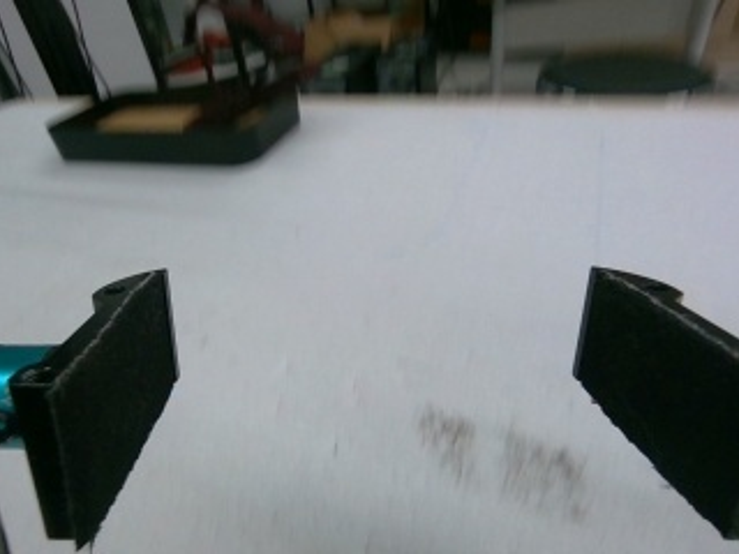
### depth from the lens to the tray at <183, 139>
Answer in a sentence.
The distance between the lens and the tray at <183, 139> is 34.8 centimetres.

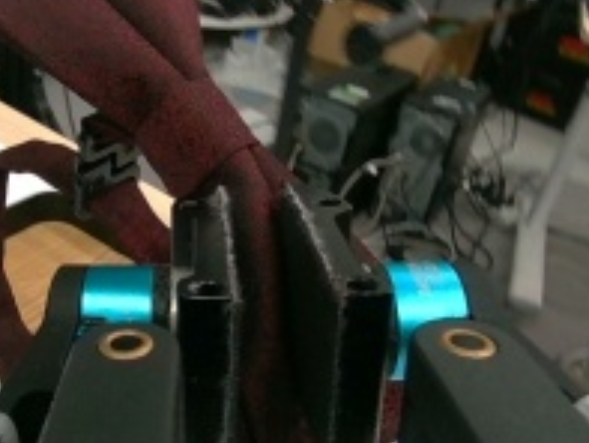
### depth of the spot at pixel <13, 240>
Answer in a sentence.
The distance between the lens and the spot at pixel <13, 240> is 35.2 centimetres.

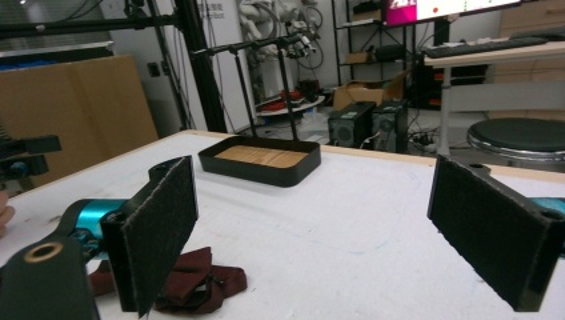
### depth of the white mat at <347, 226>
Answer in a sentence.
The distance between the lens and the white mat at <347, 226> is 30.3 centimetres.

